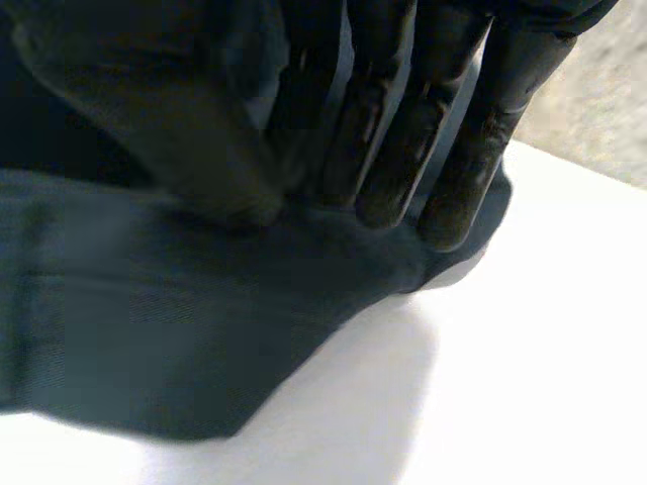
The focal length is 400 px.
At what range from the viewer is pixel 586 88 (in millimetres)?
570

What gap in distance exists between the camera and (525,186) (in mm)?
394

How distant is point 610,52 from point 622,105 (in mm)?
75

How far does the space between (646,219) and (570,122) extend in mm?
246

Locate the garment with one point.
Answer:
(152,324)

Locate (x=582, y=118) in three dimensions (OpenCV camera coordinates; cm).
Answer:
(38.8, -17.8, 58.2)

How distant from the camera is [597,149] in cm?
58.2

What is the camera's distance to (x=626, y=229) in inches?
14.12

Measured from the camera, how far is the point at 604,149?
22.75 inches

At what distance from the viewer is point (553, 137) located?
612 millimetres

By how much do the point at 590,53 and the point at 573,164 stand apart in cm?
15.5

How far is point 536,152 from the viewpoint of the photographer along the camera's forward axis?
57.0cm

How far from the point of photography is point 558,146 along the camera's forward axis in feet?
2.002

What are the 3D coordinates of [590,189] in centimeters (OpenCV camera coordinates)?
(31.5, -5.8, 45.9)

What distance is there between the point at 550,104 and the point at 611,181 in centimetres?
15.1
